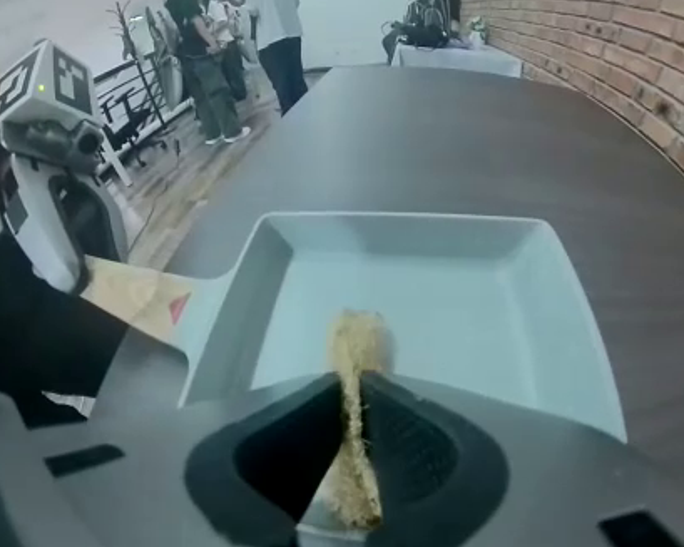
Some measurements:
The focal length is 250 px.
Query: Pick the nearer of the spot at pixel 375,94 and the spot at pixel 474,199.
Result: the spot at pixel 474,199
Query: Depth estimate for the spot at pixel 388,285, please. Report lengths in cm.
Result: ~16.9 cm
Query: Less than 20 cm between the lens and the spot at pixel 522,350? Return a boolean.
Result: true
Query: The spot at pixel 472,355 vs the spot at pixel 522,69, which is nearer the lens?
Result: the spot at pixel 472,355
